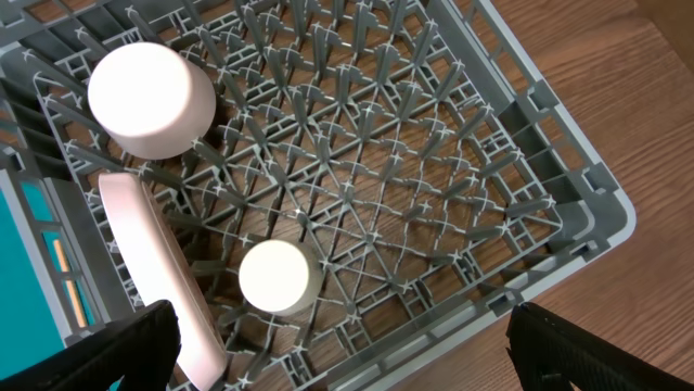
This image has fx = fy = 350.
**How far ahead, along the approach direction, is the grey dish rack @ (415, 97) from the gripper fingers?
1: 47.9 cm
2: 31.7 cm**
2

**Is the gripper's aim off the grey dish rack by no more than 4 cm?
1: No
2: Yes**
1

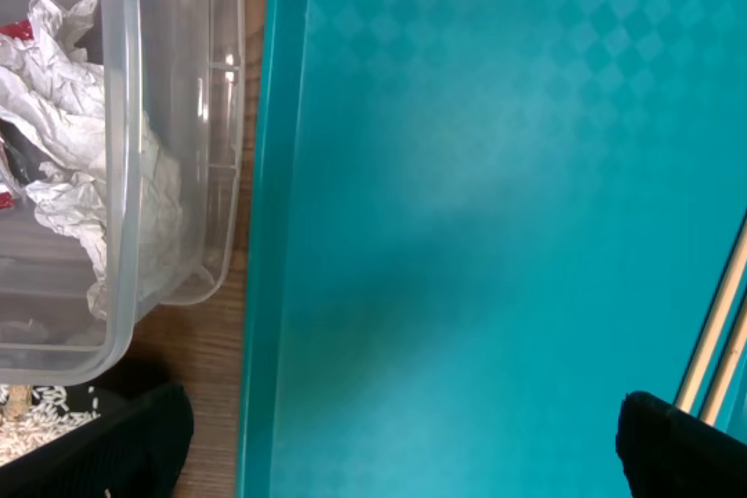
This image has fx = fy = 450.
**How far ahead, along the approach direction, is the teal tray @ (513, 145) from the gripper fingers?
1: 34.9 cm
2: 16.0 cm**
2

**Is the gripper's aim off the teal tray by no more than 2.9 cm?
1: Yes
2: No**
2

